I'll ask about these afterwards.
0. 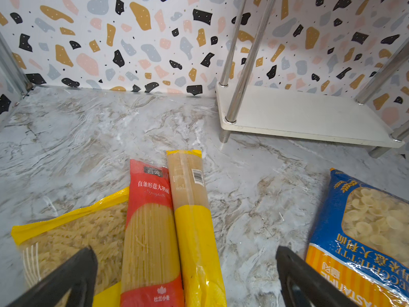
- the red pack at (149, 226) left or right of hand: left
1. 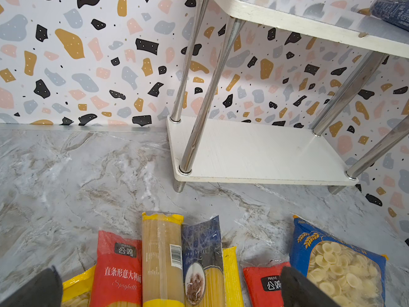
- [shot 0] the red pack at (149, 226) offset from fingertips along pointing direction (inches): 5.1
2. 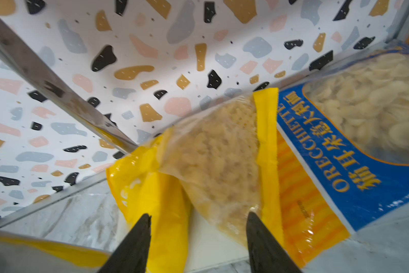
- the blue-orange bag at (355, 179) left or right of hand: right
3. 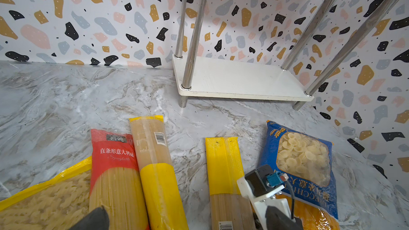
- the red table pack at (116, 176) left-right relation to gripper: left
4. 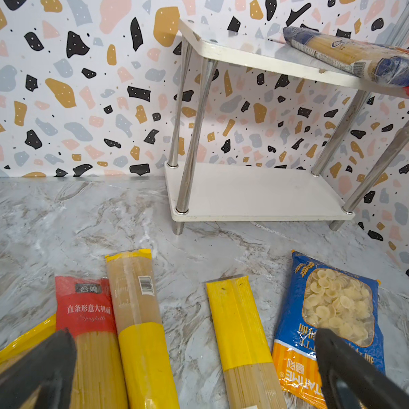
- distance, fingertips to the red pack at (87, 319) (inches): 11.4
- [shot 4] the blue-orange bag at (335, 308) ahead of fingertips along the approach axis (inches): 9.6
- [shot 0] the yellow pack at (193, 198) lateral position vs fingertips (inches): right 0.3
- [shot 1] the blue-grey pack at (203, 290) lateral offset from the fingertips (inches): right 1.6
